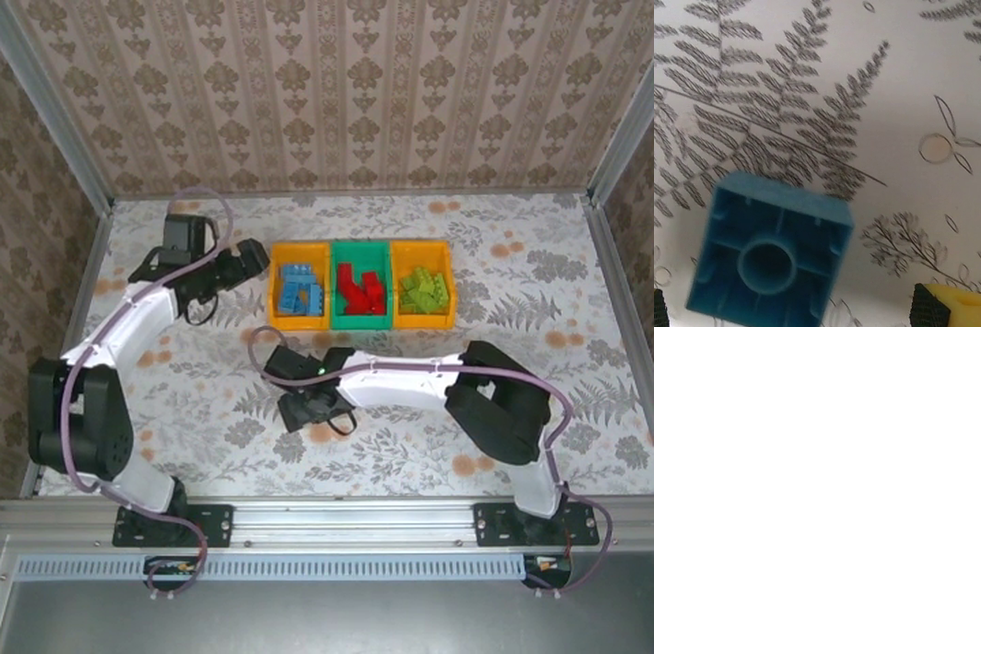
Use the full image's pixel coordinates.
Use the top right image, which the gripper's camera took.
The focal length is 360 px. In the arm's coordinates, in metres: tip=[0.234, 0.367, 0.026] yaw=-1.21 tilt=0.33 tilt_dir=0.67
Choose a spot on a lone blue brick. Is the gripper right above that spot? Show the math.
Lone blue brick: pixel (771, 261)
Where the gripper would land: (789, 302)
Gap right in the image ~ -0.004 m
Gap up in the image ~ 0.012 m
Image right, in the arm's axes = (cos(yaw), sin(yaw)) = (cos(-1.21), sin(-1.21)) = (0.353, -0.936)
Image up, in the arm's axes = (-sin(yaw), cos(yaw)) = (0.936, 0.353)
Move = gap right * image right + gap up * image up = -0.004 * (0.353, -0.936) + 0.012 * (0.936, 0.353) = (0.010, 0.008) m
Goal = tip + move = (0.234, 0.367) + (0.010, 0.008) = (0.244, 0.375) m
Length of the move = sqrt(0.010**2 + 0.008**2) = 0.013 m
Lined up (within 0.02 m)? 0.013 < 0.02, so yes
